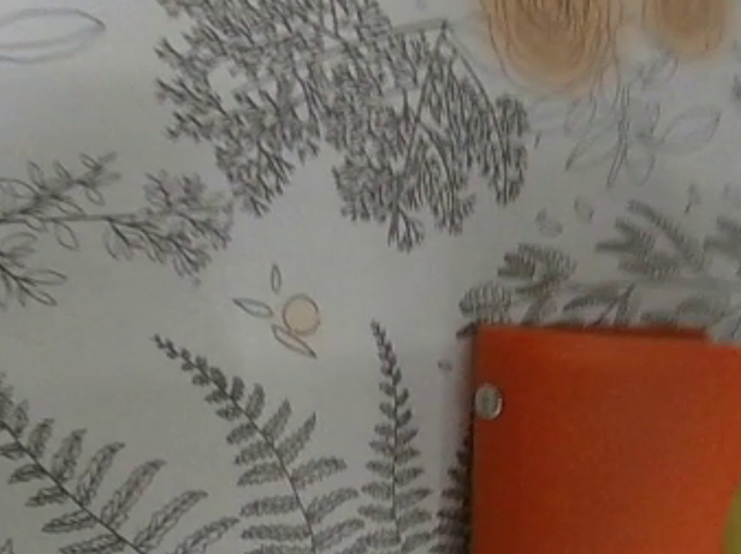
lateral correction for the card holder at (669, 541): right
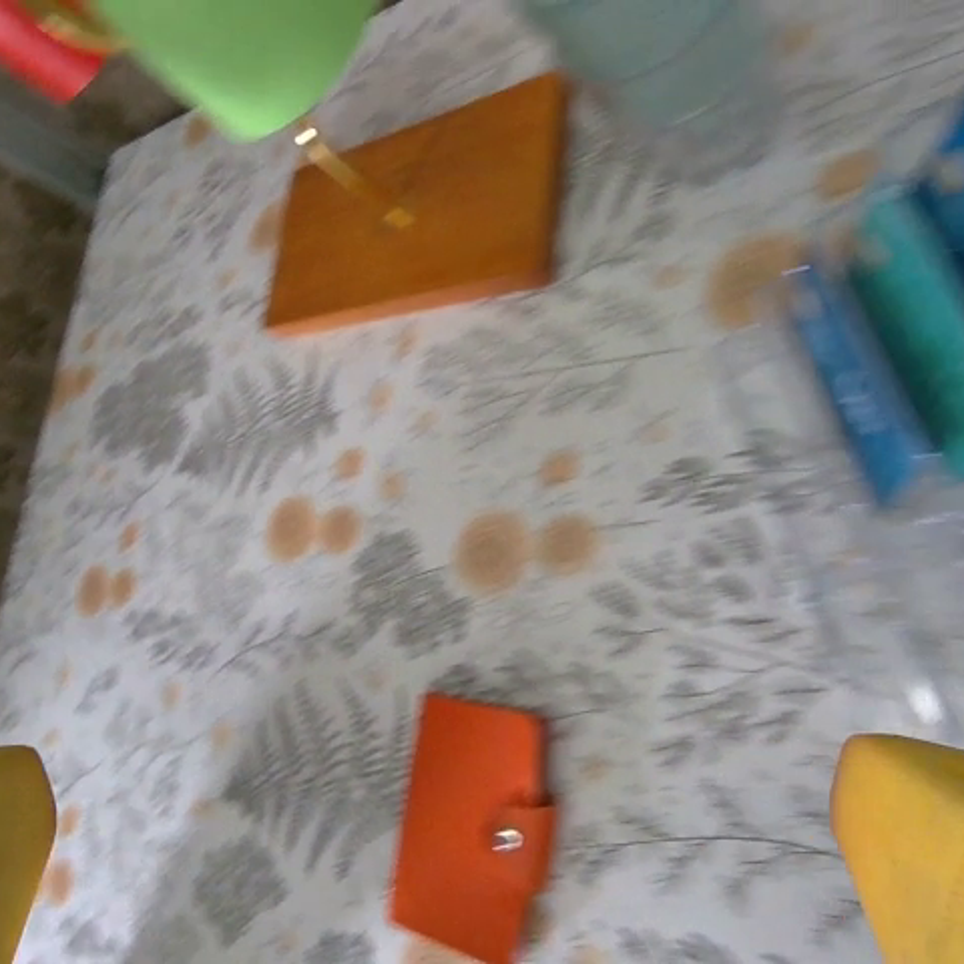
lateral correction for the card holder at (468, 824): right
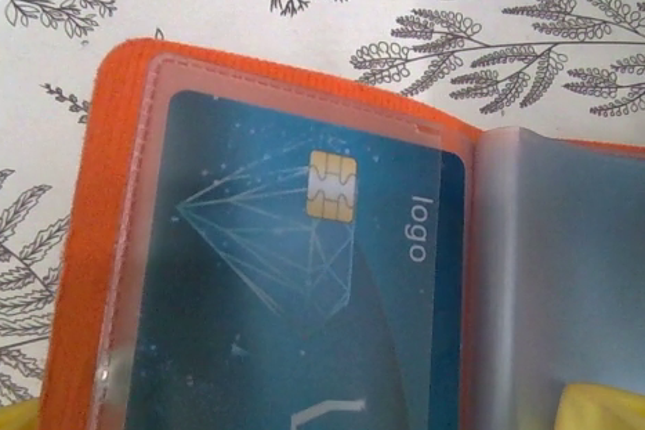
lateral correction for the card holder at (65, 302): left
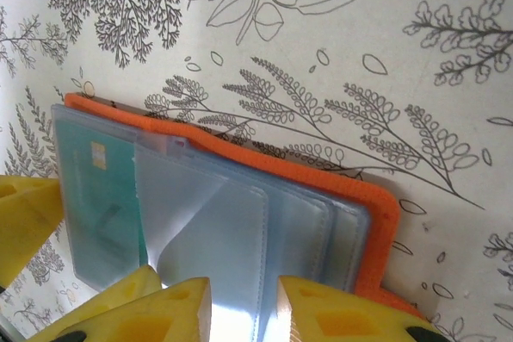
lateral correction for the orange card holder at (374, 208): right
